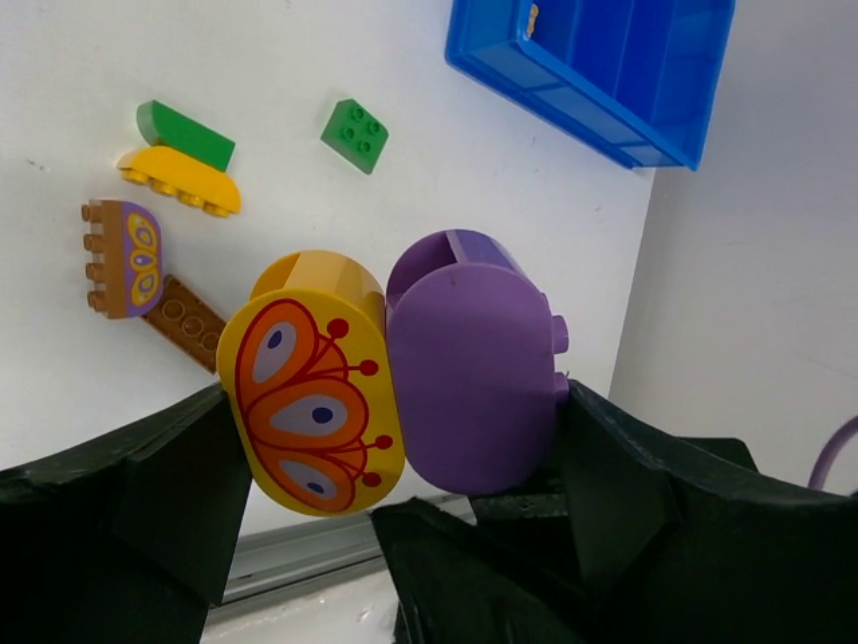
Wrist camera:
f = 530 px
The yellow lego at <302, 352> — real length? (in inches) Use a full sentence.
Based on the photo, the length of the yellow lego at <302, 352> is estimated at 2.6 inches.
Hey, how wide's the green brick at <353, 133>? (in inches) Use a full sentence.
The green brick at <353, 133> is roughly 1.7 inches across.
How far is the yellow lego at <302, 352> from where the picture was taken? (in inches) Use a full sentence.
The depth of the yellow lego at <302, 352> is 4.7 inches.
Grasp planning: width of the yellow lego at <302, 352>? (in inches) Use a full sentence.
A grasp on the yellow lego at <302, 352> requires a jaw opening of about 1.5 inches.
